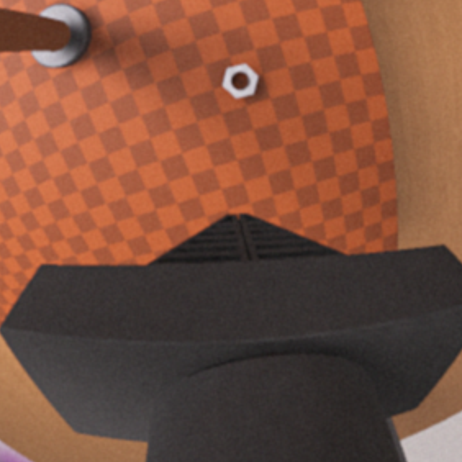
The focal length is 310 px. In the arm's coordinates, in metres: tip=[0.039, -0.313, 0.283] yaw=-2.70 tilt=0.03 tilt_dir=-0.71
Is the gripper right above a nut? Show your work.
Nut: at (248, 77)
Going straight down, the gripper lands at: (220, 122)
Gap right in the picture ≈ 0.039 m
Gap up in the picture ≈ 0.058 m
Picture right, in the arm's axes = (cos(yaw), sin(yaw)) = (cos(-2.70), sin(-2.70)) = (-0.904, -0.427)
Picture up, in the arm's axes = (-sin(yaw), cos(yaw)) = (0.427, -0.904)
Move = gap right × picture right + gap up × picture up = 0.039 × (-0.904, -0.427) + 0.058 × (0.427, -0.904) = (-0.010, -0.069) m
Target = tip + move = (0.039, -0.313) + (-0.010, -0.069) = (0.029, -0.382) m
Length of the move = √((-0.010)² + (-0.069)²) = 0.070 m
Lined up (within 0.02 m)? 0.070 ≥ 0.02, so no
